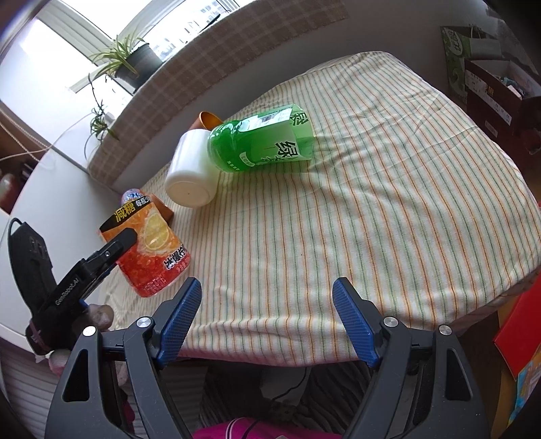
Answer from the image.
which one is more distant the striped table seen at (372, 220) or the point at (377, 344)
striped table seen at (372, 220)

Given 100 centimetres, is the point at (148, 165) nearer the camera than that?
yes

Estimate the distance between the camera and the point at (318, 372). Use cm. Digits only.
29.6

